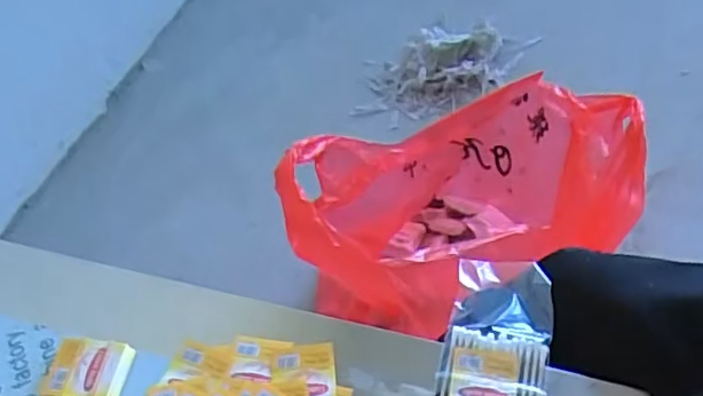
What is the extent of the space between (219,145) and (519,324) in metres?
0.90

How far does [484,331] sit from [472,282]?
0.04 m

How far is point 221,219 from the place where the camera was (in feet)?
3.83

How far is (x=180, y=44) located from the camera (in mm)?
1466

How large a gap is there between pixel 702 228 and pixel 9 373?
1.05m

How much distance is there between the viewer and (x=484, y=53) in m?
1.31

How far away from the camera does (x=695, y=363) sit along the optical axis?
400mm

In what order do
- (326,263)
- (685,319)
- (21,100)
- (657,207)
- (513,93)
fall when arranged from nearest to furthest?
(685,319) < (326,263) < (513,93) < (657,207) < (21,100)

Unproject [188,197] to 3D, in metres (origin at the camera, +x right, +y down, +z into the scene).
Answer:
(-0.280, -0.001, 1.163)

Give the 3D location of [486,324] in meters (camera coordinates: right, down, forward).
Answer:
(0.087, 0.082, 0.434)

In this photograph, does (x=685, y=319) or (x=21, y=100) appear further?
(x=21, y=100)

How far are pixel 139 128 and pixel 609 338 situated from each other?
1.06 metres

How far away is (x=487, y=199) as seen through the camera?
1.02m

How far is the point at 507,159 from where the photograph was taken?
96.3cm

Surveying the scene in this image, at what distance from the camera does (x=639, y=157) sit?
0.74m

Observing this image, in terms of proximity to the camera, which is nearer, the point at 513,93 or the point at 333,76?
the point at 513,93

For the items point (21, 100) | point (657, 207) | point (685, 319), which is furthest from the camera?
point (21, 100)

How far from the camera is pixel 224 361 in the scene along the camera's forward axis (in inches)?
17.06

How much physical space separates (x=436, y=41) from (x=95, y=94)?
65.9 cm

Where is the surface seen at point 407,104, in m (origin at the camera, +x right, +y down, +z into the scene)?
(0.105, -0.177, 1.278)

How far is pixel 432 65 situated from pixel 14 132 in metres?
0.78

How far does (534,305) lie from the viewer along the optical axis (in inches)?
17.35
